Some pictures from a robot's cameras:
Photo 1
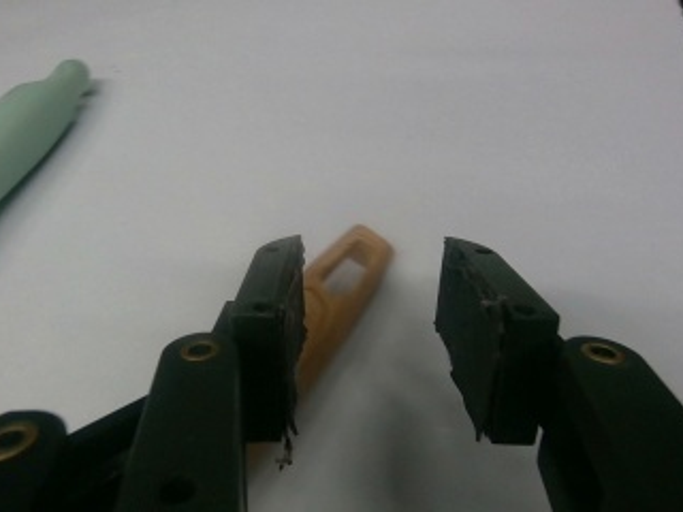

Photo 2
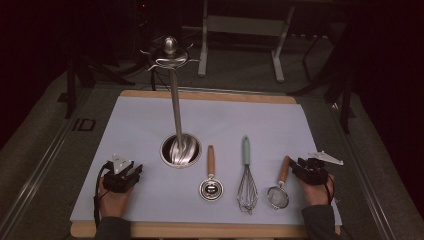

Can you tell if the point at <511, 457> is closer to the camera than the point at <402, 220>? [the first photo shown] yes
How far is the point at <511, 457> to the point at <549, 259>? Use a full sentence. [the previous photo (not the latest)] Taking depth into account, the point at <511, 457> and the point at <549, 259> are 6.4cm apart.
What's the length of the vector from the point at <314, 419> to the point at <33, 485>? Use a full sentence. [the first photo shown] Between the point at <314, 419> and the point at <33, 485>, the distance is 8.6cm.
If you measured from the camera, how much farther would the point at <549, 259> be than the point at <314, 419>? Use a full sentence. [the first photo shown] Along the viewing axis, the point at <549, 259> lies beyond the point at <314, 419> by 2.2cm.
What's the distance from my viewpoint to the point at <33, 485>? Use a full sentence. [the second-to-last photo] The estimated depth of the point at <33, 485> from the camera is 4.8cm.
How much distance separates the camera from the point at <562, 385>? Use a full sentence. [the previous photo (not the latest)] The point at <562, 385> has a depth from the camera of 6.7cm.
